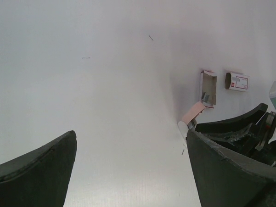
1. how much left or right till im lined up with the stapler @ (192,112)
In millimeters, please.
Right by 104 mm
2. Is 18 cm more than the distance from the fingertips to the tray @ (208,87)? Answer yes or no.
No
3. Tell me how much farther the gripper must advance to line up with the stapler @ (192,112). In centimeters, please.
Approx. 13.5 cm
